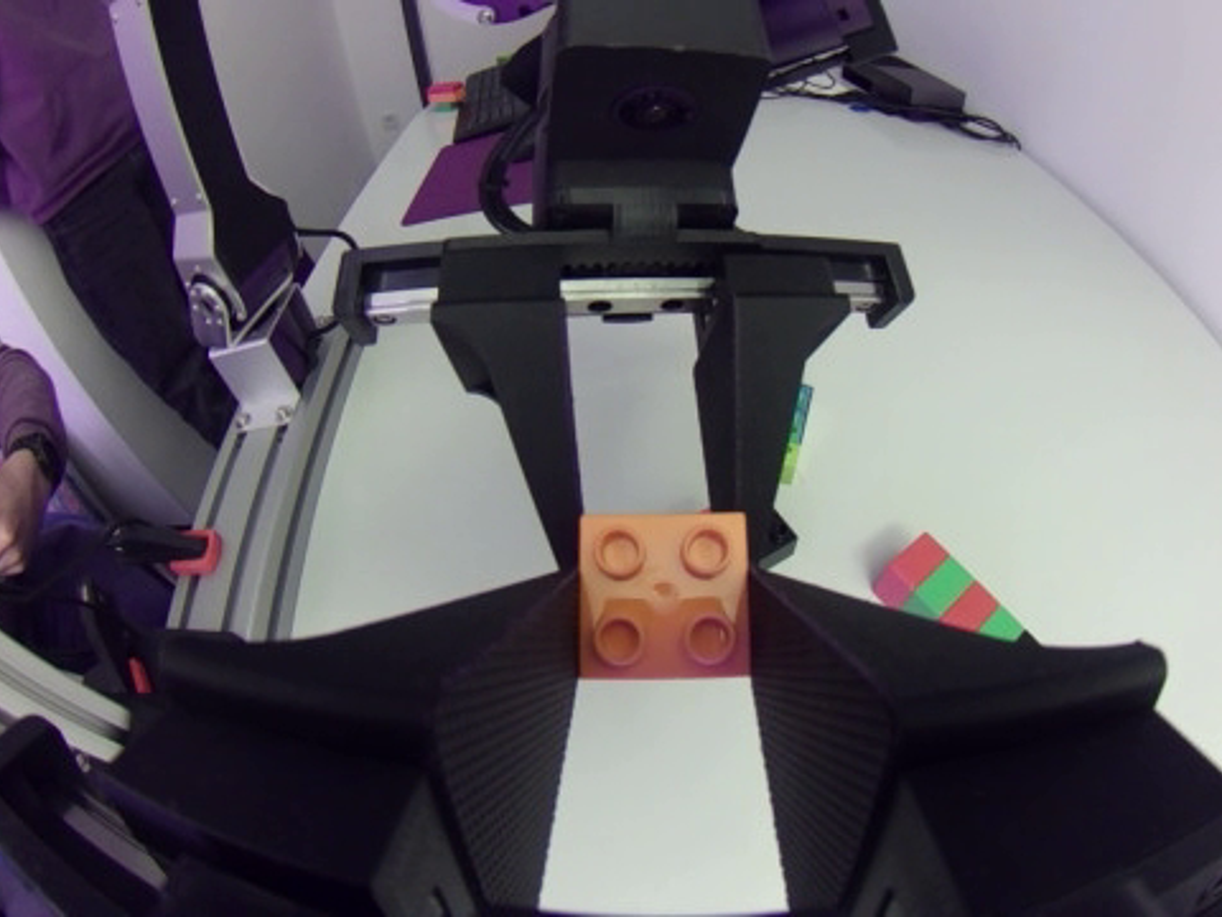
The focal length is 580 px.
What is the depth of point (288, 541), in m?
0.301
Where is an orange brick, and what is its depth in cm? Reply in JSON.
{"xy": [663, 561], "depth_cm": 11.2}
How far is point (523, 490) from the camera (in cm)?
34.4
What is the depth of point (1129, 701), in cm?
3.7
